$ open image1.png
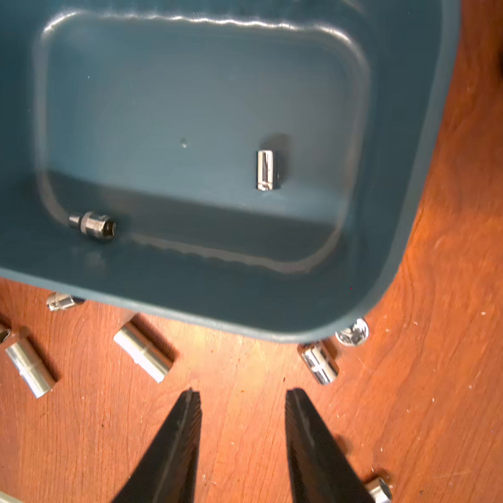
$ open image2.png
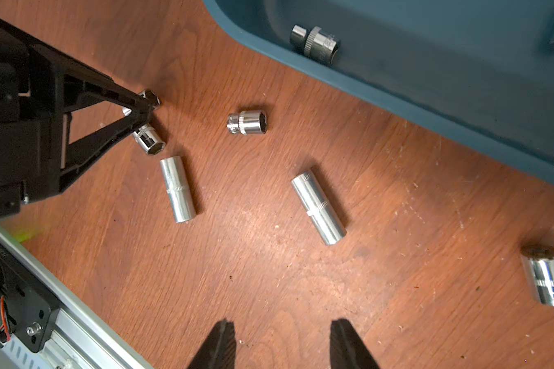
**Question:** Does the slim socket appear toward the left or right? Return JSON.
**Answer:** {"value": "left"}

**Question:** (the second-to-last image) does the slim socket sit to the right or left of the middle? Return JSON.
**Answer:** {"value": "left"}

